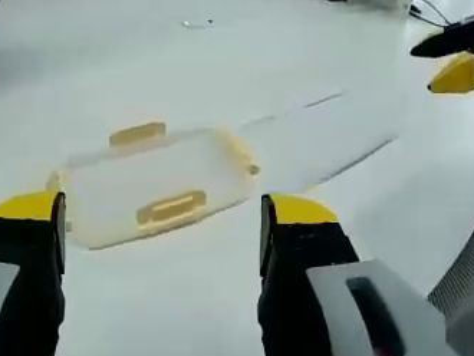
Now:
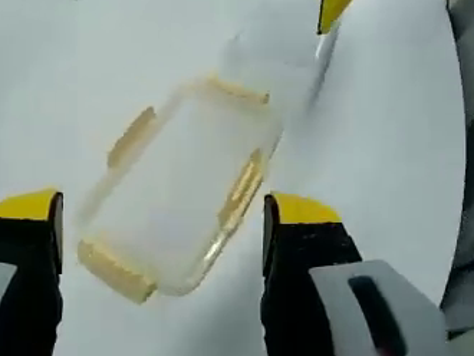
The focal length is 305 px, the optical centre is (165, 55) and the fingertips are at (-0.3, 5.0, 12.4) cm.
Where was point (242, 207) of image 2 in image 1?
[166, 224]
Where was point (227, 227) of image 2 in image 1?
[146, 229]
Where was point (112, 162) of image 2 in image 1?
[114, 143]
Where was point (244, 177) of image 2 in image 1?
[177, 201]
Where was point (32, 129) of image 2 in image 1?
[88, 98]
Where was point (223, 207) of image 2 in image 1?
[144, 210]
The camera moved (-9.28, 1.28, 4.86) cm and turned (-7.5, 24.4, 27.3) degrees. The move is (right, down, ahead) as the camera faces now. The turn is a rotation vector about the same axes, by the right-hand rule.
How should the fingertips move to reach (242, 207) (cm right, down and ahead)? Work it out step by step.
Match in image 1: (166, 224)
Lens distortion: noticeable, but triangulation still works here
Without the rotation = (166, 224) rotated by (7.5, -24.4, -27.3) degrees = (108, 193)
Parallax in x = 108 - 242 = -134 px
Pixels from centre = 108 - 165 = -57 px
Depth = (focal length · move right - pixels from centre · move ahead) / parallax = (305 · (-9.28) - (-57) · 4.86) / (-134) = (-2830.4 - (-277.02)) / (-134) = -2553.38 / (-134) = 19.1 cm
Right of the camera ≈ 5.4 cm
Down from the camera ≈ 10.7 cm
Offset = (right, down, depth) - fingertips = (5.4, 10.7, 19.1) - (-0.3, 5.0, 12.4) = (5.7, 5.7, 6.7) cm
Would closing now pinch that exact spot? no
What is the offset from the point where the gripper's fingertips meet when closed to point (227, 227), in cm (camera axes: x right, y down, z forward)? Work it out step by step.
Match in image 1: (146, 229)
Lens distortion: noticeable, but triangulation still works here
Without the rotation = (146, 229) rotated by (7.5, -24.4, -27.3) degrees = (93, 209)
Parallax in x = 93 - 227 = -134 px
Pixels from centre = 93 - 165 = -72 px
Depth = (focal length · move right - pixels from centre · move ahead) / parallax = (305 · (-9.28) - (-72) · 4.86) / (-134) = (-2830.4 - (-349.92)) / (-134) = -2480.48 / (-134) = 18.5 cm
Right of the camera ≈ 4.4 cm
Down from the camera ≈ 12.0 cm
Offset = (right, down, depth) - fingertips = (4.4, 12.0, 18.5) - (-0.3, 5.0, 12.4) = (4.7, 7.0, 6.1) cm
Would closing now pinch that exact spot? no
